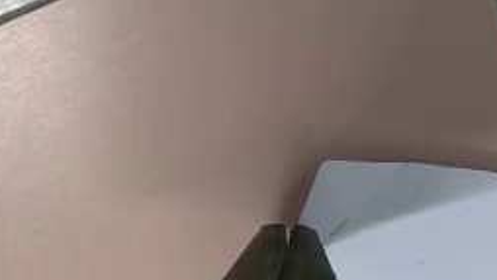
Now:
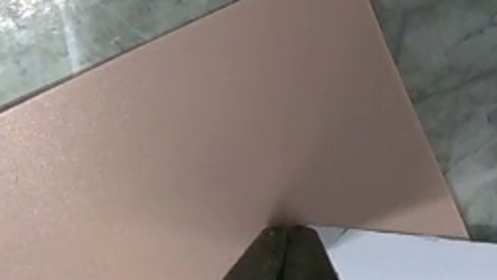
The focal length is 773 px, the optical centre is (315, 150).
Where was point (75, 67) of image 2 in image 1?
out of view
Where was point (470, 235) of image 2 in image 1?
out of view
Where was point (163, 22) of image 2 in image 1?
out of view
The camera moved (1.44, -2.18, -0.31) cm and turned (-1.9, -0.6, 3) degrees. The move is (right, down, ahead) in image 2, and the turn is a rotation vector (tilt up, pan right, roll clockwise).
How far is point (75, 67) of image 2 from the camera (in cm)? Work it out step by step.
In image 1: out of view, so can't triangulate
Estimated depth ≈ 12.2 cm
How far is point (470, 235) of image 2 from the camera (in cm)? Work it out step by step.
In image 1: out of view, so can't triangulate
Estimated depth ≈ 15.7 cm
